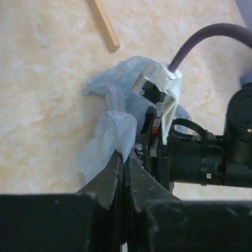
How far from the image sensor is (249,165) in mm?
195

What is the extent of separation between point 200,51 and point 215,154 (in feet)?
1.323

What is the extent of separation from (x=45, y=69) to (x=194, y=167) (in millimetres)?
265

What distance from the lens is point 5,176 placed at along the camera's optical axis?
0.927ft

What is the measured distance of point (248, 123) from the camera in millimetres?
171

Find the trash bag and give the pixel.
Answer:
(111, 131)

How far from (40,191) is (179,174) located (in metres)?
0.182

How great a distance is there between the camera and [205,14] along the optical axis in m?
0.631

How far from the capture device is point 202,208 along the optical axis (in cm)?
3.3

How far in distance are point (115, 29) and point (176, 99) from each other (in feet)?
0.978

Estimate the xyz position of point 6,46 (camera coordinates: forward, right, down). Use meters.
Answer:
(0.335, -0.179, -0.119)

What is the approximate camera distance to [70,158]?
329 millimetres

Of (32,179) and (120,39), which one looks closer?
(32,179)

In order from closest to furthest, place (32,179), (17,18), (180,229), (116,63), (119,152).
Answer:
(180,229)
(119,152)
(32,179)
(17,18)
(116,63)

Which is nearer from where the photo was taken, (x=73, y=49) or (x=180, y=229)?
(x=180, y=229)

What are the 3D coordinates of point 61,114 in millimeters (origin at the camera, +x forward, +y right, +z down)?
(343, -98, -18)

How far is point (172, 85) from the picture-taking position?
21.1 cm

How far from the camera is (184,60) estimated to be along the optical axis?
52.2cm
